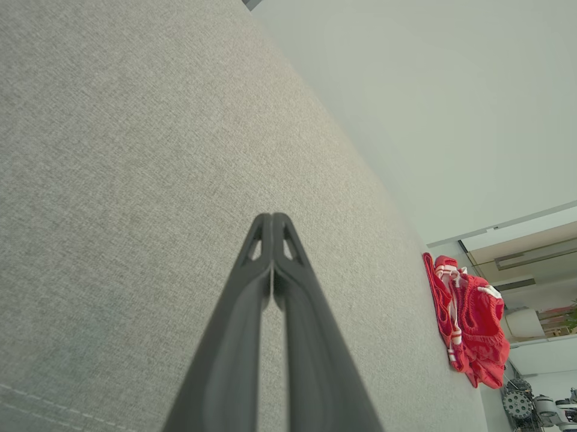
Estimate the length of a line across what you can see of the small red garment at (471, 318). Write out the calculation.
Real span: about 19.6 cm
Edges: (460, 268), (486, 384)
Span in the image = sqrt((486 - 460)^2 + (384 - 268)^2) = 119 px
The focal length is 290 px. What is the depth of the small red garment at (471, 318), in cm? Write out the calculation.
Distance from the camera = focal length * real span / span in the image = 290 * 19.6 / 119 = 47.8 cm
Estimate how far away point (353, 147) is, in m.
0.466
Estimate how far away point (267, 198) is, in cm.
22.9
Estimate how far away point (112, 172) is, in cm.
15.3
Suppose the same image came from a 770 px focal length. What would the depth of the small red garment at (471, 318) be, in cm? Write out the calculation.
Distance from the camera = focal length * real span / span in the image = 770 * 19.6 / 119 = 126.8 cm
